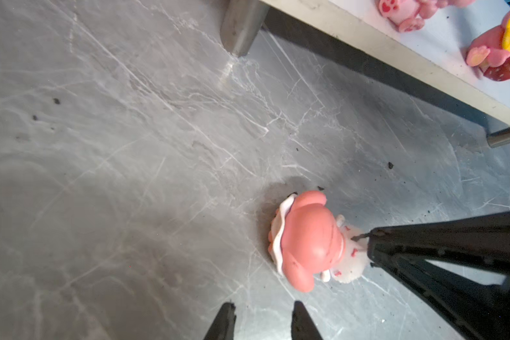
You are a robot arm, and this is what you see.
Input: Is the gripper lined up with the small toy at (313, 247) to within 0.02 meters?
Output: No.
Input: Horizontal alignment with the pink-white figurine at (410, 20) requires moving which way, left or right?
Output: right
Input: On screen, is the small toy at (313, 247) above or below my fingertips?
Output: Above.
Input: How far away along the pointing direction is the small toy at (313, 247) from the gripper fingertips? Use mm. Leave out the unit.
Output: 36
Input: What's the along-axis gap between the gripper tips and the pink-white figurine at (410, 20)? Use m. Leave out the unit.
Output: 0.112
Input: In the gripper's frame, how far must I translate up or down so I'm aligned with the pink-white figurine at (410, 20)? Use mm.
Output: up by 117
